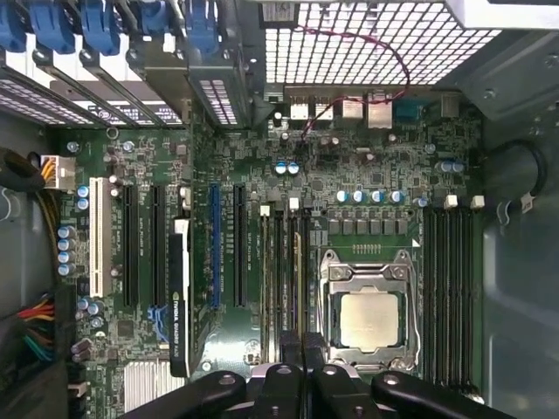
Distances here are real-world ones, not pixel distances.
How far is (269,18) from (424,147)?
0.18 m

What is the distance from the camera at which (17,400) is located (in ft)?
0.62

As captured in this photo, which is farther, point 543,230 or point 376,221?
point 376,221

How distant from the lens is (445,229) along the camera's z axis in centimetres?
26.1

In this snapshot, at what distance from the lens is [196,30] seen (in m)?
0.14

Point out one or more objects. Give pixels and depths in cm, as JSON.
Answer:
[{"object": "processor socket", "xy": [366, 319], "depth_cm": 25.6}]

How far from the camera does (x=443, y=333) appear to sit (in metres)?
0.26

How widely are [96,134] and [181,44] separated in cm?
14.4

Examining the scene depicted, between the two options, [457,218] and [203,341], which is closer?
[203,341]

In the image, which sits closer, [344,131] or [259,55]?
[259,55]

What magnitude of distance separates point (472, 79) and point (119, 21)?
19.3 centimetres

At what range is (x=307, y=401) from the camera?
11.4 cm

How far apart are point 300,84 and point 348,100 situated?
0.04 m

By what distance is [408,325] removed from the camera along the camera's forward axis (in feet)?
0.85

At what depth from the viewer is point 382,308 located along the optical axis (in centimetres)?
25.6

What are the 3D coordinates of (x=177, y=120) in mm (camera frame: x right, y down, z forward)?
(-71, -66, 243)

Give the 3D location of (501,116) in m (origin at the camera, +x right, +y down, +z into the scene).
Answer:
(0.136, -0.060, 0.208)

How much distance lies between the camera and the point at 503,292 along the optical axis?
0.25 meters
